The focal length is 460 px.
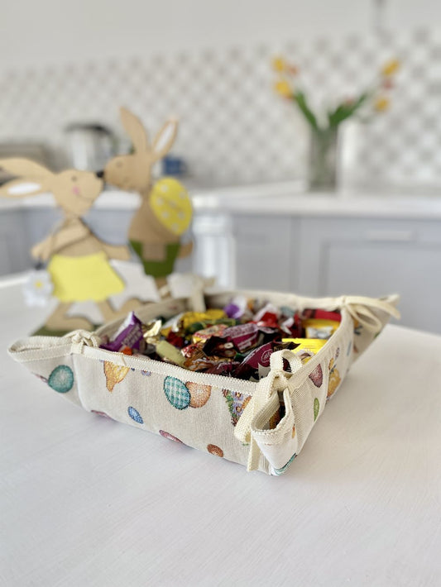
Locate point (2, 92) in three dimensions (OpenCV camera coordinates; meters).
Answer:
(-1.40, -1.29, 2.93)

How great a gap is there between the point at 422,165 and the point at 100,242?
1932 mm

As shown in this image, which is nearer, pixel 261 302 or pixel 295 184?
pixel 261 302

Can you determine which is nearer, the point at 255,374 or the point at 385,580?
the point at 385,580

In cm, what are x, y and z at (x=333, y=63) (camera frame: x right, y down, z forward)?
(56, -114, 226)

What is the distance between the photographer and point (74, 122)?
2768 millimetres

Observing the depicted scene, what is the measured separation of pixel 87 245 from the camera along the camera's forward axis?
2.73 ft

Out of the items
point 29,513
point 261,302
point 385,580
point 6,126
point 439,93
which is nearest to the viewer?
point 385,580

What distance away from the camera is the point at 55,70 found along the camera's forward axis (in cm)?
276

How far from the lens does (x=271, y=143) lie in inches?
96.5

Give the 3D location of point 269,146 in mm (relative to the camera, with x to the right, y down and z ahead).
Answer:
(263, -790, 2459)

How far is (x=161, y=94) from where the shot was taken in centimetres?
257

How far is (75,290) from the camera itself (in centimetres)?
85

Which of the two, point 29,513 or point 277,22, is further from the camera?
point 277,22

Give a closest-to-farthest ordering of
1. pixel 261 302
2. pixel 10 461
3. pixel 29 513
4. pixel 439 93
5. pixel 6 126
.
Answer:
pixel 29 513, pixel 10 461, pixel 261 302, pixel 439 93, pixel 6 126

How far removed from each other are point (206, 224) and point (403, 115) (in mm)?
1105

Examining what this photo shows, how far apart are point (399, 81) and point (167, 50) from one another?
4.02 feet

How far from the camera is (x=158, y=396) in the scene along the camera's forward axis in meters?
0.48

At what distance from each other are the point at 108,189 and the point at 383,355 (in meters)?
0.56

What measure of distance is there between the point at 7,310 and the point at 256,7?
2061 millimetres

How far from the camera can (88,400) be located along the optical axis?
54 cm

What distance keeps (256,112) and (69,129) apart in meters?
1.00

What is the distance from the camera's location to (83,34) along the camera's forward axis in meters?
2.61
